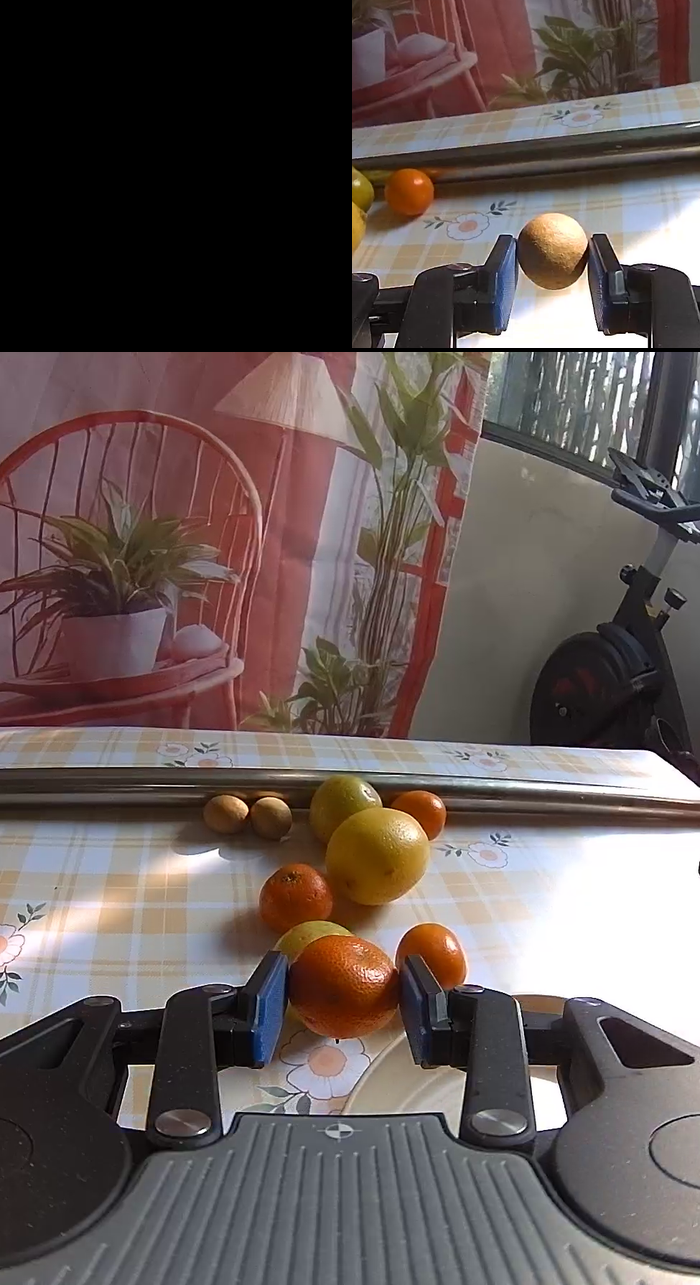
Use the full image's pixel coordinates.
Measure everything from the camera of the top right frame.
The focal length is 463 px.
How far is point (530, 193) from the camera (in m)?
0.339
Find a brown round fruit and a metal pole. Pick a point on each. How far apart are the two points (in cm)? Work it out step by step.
Brown round fruit: pixel (552, 251), depth ≈ 13.1 cm
Metal pole: pixel (574, 149), depth ≈ 33.7 cm
Offset in the image plane ≈ 2.9 cm
Depth offset = 33.7 - 13.1 = 20.6 cm
Straight-line distance = √(offset in the image plane² + depth offset²) = √(2.9² + 20.6²) = 20.8 cm
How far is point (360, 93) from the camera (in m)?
0.719
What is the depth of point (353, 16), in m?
0.669
